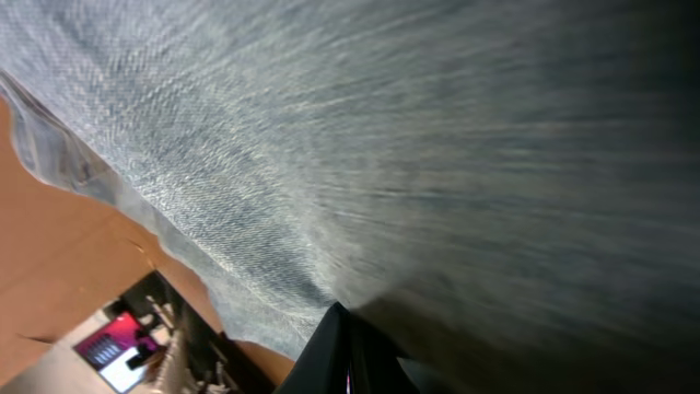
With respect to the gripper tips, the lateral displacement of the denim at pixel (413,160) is 1.1 centimetres right.
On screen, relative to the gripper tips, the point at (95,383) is lower.
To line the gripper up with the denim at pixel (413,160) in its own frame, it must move 5.2 centimetres up.
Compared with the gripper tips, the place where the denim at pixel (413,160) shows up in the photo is higher.
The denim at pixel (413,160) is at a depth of 5.9 centimetres.
